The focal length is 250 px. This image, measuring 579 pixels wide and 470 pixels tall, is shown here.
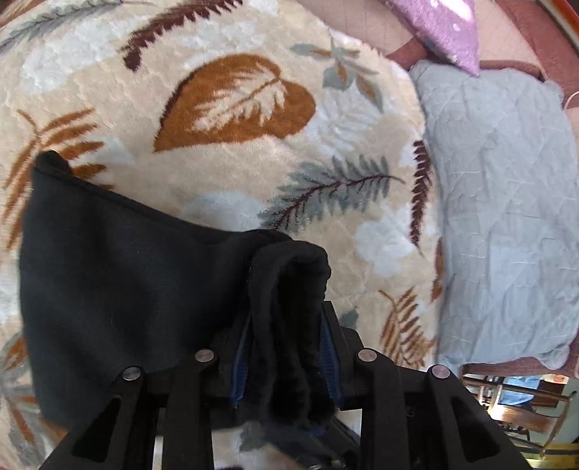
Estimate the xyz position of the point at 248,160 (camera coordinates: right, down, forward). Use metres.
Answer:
(-0.034, -0.061, 0.195)

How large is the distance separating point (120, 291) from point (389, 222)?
11.07 inches

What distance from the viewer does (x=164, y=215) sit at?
14.9 centimetres

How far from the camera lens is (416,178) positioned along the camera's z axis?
0.337 m

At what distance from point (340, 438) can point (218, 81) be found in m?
0.323

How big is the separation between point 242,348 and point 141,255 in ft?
0.317

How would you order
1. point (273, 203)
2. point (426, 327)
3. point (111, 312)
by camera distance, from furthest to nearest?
point (426, 327), point (273, 203), point (111, 312)

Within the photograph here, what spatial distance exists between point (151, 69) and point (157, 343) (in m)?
0.214

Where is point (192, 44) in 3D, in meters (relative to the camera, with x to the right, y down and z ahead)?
(-0.091, -0.184, 0.172)

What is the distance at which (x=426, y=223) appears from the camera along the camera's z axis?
0.344 meters

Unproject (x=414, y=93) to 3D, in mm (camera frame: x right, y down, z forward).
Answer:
(239, -272, 373)

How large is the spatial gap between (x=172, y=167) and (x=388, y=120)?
0.992ft

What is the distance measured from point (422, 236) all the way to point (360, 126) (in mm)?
183

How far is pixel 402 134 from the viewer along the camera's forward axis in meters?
0.330

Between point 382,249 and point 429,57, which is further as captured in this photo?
point 429,57

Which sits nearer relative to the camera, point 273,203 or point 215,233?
point 215,233

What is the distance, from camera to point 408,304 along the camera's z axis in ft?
0.964

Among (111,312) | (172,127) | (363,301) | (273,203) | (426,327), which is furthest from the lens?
(426,327)

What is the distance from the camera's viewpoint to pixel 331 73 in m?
0.267

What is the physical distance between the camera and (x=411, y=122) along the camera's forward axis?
0.353 m

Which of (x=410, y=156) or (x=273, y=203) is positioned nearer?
(x=273, y=203)

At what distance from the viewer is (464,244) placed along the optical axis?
12.87 inches

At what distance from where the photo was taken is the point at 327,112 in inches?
9.87
